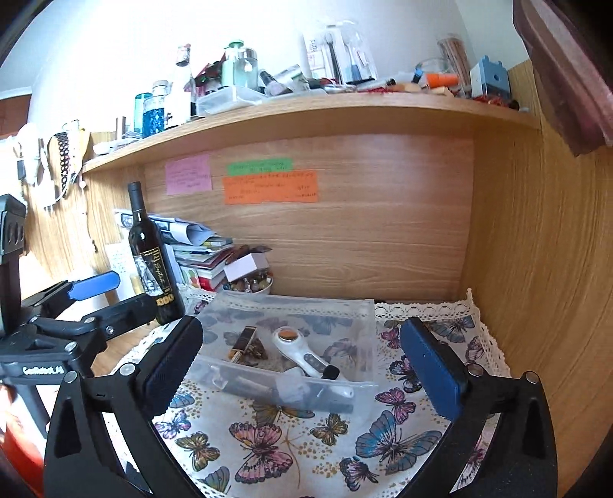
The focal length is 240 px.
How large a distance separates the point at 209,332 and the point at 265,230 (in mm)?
240

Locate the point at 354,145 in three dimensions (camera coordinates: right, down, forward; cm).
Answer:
(10.0, -19.9, 39.4)

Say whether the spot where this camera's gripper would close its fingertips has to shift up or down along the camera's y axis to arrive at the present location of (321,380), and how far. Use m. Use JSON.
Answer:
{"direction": "down", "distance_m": 0.091}

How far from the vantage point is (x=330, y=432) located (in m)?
0.211

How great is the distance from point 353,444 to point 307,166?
1.467ft

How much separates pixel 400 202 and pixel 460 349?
286 mm

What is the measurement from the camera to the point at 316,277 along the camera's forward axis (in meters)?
0.509

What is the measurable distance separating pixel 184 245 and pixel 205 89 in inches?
12.96

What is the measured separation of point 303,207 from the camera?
1.518 ft

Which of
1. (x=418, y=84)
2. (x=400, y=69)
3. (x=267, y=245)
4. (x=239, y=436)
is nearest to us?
(x=418, y=84)

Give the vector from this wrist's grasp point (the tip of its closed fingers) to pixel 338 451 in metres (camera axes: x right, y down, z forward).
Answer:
(0.040, 0.176, 0.056)

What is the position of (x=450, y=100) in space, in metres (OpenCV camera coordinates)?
(0.148, -0.151, 0.161)

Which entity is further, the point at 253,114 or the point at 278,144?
the point at 278,144

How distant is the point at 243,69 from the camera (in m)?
0.292

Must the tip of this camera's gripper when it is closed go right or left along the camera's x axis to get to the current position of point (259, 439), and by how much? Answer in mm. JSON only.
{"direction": "left", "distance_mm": 47}

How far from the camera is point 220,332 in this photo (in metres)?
0.391

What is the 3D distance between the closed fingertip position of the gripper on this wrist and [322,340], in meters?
0.262

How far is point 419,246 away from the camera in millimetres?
431

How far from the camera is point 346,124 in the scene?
29.4 cm

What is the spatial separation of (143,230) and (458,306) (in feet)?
1.967

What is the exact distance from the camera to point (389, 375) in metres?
0.280

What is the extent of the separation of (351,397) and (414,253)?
0.324 metres

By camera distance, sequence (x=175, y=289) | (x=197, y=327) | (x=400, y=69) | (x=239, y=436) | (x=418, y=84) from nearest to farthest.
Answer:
1. (x=197, y=327)
2. (x=418, y=84)
3. (x=239, y=436)
4. (x=400, y=69)
5. (x=175, y=289)

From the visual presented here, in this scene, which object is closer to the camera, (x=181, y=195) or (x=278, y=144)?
(x=278, y=144)

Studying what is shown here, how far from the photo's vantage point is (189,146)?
35.4cm

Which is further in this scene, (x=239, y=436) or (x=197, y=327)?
(x=239, y=436)

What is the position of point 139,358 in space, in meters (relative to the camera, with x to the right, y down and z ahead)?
(-0.277, 0.181, 0.308)
